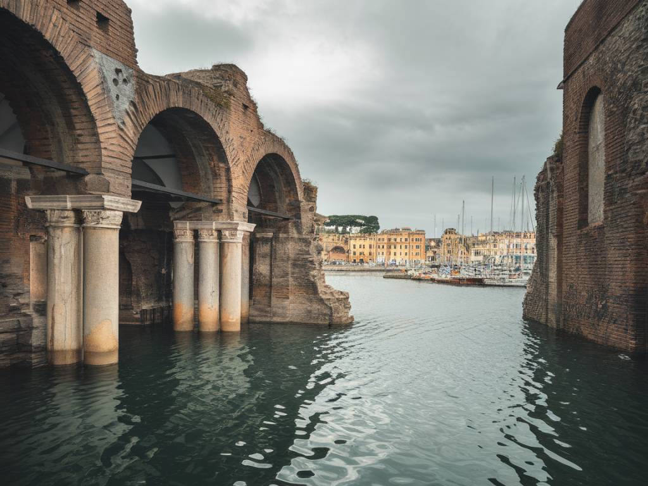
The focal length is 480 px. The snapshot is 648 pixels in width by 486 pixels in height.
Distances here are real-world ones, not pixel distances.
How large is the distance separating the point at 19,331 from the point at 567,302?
13816 mm

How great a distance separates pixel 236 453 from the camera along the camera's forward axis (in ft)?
17.7

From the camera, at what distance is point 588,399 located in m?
7.64

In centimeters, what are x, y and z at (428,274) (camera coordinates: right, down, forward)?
(1588, 485, 7244)

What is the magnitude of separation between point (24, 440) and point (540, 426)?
21.1 ft

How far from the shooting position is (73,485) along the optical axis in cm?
455

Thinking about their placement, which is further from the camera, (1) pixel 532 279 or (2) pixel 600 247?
(1) pixel 532 279

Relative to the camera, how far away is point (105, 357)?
334 inches

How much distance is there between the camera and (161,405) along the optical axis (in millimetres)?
7016

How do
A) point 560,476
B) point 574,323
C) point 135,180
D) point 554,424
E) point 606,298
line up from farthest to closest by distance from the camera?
point 574,323, point 606,298, point 135,180, point 554,424, point 560,476

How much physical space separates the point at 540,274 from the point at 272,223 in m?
9.48

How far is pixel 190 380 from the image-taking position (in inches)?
336

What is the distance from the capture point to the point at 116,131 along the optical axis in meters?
8.51

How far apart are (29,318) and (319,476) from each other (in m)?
6.67

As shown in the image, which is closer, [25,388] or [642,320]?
[25,388]

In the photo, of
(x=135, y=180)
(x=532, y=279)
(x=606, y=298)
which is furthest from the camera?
(x=532, y=279)

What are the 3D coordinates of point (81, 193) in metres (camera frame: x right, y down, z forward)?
(-4.20, -0.85, 8.27)

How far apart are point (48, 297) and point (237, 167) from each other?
6149mm

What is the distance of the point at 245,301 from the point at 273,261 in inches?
69.0

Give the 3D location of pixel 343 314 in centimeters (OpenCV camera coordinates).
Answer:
(69, 248, 1664)

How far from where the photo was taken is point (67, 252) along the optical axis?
8.33 metres

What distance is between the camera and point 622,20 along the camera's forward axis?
1095cm

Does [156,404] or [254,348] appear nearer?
[156,404]
